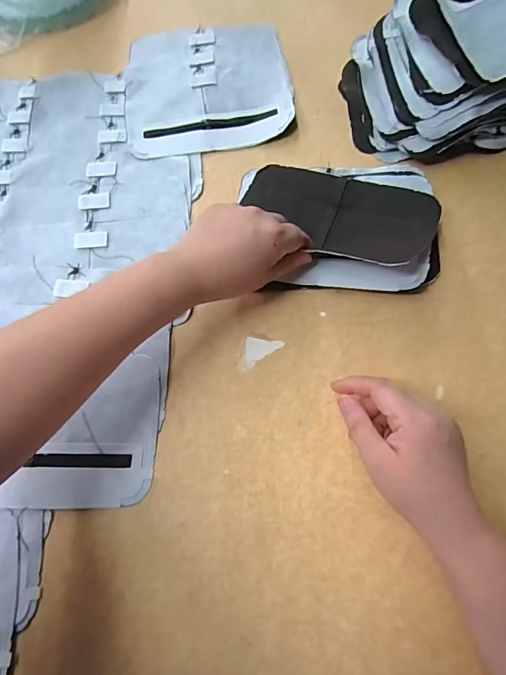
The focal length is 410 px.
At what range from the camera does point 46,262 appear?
1.377ft

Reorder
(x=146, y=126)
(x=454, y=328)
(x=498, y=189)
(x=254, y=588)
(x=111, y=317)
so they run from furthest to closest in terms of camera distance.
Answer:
(x=146, y=126) → (x=498, y=189) → (x=454, y=328) → (x=254, y=588) → (x=111, y=317)

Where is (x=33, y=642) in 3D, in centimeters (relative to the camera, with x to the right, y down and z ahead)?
(-16.1, 22.5, 30.3)

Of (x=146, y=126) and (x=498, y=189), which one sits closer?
(x=498, y=189)

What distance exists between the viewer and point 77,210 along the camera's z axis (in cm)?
44.5

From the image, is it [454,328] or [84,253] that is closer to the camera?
[454,328]

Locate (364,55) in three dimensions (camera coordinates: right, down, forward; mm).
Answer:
(122, -308, 450)

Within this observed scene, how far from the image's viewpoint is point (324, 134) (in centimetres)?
47.0

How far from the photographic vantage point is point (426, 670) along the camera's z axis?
28.8 cm

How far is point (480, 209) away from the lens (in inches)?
16.28

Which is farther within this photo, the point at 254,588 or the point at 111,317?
the point at 254,588

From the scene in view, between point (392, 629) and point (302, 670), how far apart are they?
7.0 centimetres

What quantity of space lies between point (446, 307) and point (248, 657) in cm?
32.9

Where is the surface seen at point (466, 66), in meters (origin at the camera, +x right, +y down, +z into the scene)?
(0.191, -0.243, 0.369)

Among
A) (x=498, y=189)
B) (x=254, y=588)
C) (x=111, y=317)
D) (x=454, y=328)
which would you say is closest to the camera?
(x=111, y=317)

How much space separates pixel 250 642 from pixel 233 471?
11.9 centimetres

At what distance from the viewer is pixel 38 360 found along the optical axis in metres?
0.251

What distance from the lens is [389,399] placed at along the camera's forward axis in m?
0.299

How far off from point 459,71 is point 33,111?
1.541 feet

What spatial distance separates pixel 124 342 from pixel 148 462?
0.118 meters

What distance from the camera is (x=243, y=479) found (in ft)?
1.118

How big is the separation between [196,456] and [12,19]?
621 millimetres

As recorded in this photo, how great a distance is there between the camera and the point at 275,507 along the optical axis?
0.332 metres
